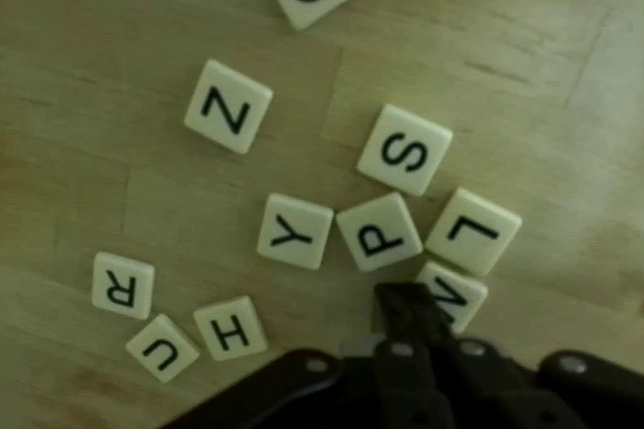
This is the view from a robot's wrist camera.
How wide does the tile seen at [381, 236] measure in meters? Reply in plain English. My estimate is 0.02 m.
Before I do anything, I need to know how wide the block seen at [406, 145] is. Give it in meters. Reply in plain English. Somewhere near 0.02 m.
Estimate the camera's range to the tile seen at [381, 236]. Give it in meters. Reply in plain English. Close to 0.17 m.
